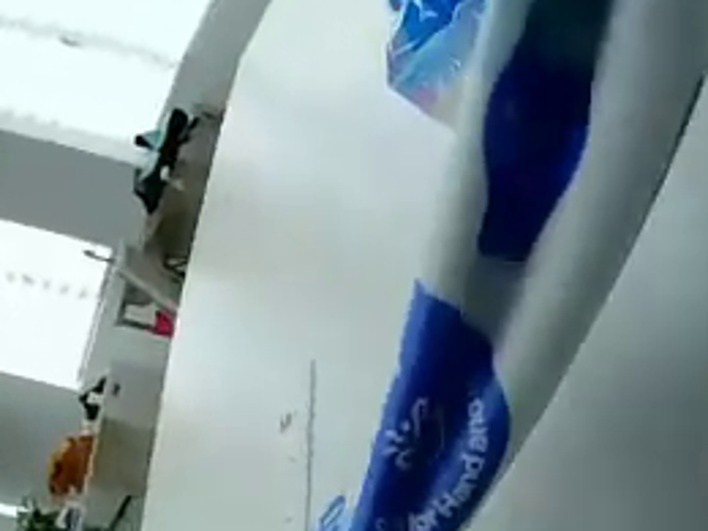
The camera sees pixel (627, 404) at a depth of 6.8 inches.
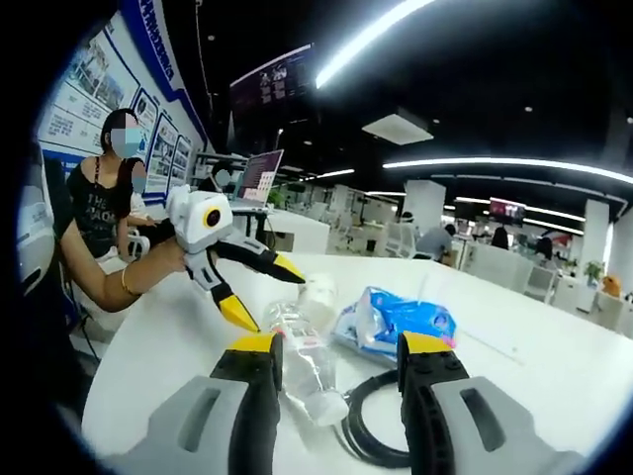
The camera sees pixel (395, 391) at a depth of 7.6 inches.
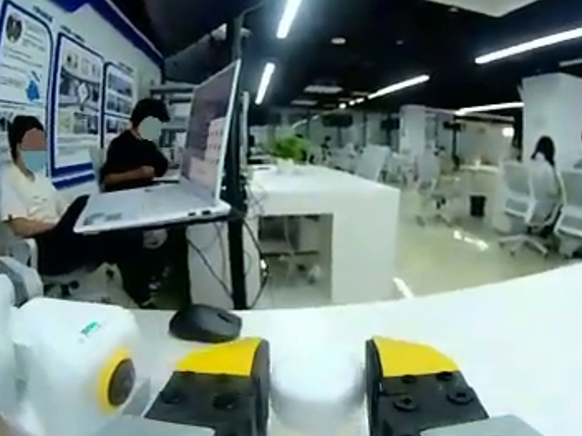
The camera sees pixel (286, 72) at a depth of 190.4 inches.
